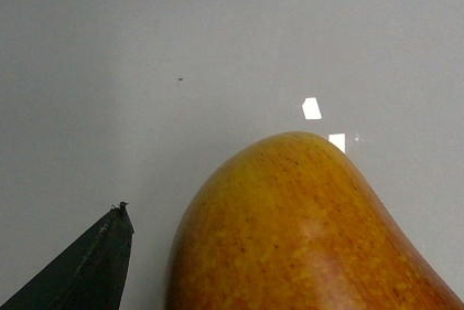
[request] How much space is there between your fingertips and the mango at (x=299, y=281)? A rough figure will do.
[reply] 0.02m
